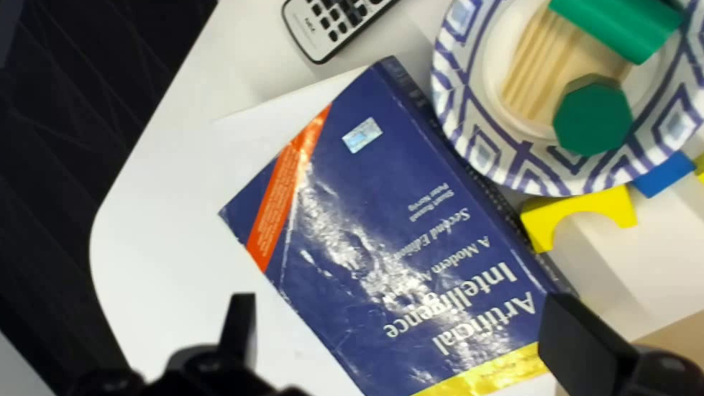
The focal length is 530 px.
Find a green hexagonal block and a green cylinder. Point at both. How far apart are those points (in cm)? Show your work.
Green hexagonal block: at (593, 120), depth ≈ 28.8 cm
Green cylinder: at (620, 25), depth ≈ 28.2 cm
Offset across the image ≈ 5.0 cm
Depth offset = 28.8 - 28.2 = 0.6 cm
Straight-line distance = sqrt(offset across the image^2 + depth offset^2) = sqrt(5.0^2 + 0.6^2) = 5.0 cm
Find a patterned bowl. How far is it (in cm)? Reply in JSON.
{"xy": [480, 154], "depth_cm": 33.4}
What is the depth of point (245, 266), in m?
0.517
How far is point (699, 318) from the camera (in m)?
0.332
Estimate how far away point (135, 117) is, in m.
1.558
